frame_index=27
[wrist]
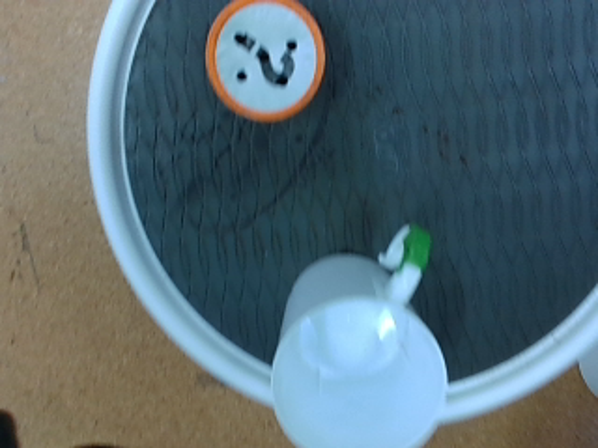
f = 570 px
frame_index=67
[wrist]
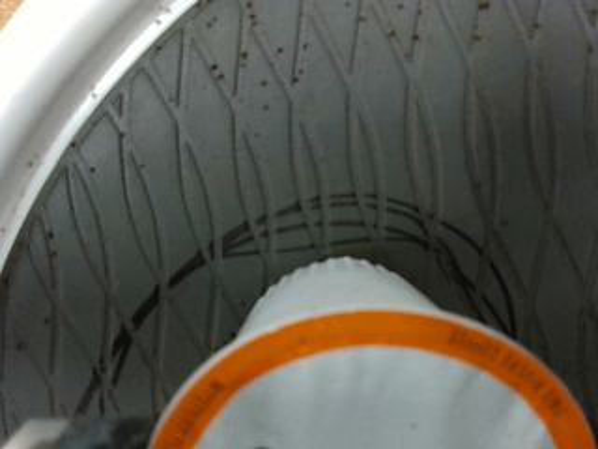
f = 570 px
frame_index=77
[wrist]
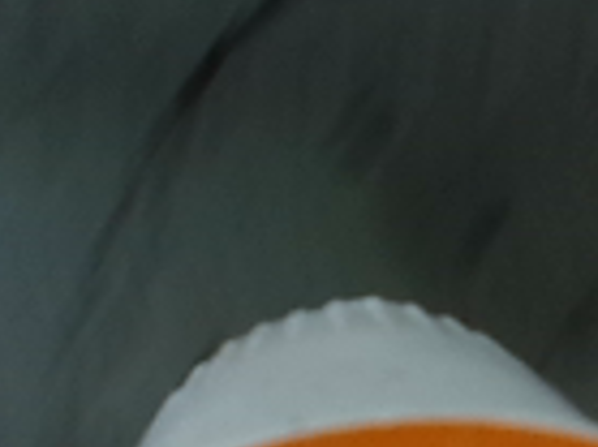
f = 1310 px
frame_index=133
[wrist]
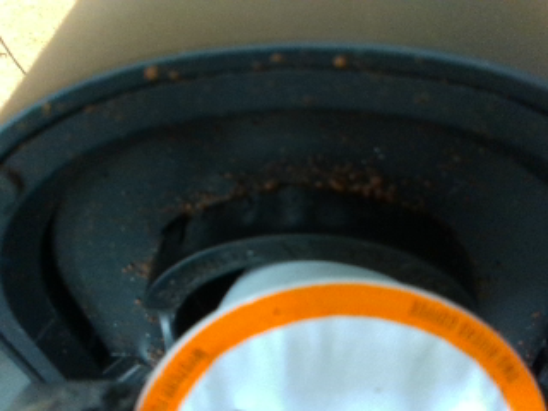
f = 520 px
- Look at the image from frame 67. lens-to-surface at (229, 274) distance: 10 cm
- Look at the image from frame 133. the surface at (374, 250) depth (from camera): 7 cm
